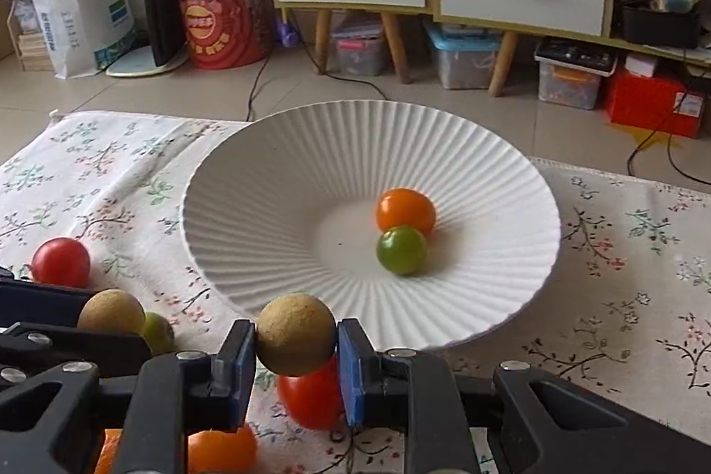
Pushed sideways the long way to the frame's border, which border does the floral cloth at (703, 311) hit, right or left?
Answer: left
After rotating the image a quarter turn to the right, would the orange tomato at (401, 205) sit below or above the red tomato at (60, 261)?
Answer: below
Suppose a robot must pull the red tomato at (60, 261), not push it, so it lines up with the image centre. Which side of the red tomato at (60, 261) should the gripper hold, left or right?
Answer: right
